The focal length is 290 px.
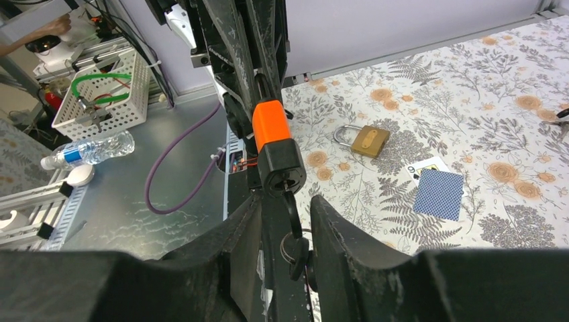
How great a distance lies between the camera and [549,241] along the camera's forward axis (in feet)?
1.239

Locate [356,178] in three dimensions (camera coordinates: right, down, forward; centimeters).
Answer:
(12.1, 2.5, 50.9)

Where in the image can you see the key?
[290,204]

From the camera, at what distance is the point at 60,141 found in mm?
2350

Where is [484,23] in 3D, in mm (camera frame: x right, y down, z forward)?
(532, -379, 773)

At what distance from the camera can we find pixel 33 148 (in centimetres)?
194.7

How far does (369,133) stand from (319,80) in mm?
243

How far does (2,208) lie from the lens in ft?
2.140

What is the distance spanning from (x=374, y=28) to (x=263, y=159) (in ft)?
2.435

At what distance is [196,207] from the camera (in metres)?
0.545

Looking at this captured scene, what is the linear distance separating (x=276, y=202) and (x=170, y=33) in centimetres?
50.4

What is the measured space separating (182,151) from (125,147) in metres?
0.150

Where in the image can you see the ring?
(296, 251)

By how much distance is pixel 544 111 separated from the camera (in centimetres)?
51.0

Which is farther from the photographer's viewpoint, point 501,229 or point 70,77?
point 70,77

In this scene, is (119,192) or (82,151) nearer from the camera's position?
(119,192)

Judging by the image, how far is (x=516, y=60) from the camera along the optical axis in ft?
2.000

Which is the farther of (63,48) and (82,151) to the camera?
(63,48)

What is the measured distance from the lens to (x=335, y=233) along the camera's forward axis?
9.0 cm
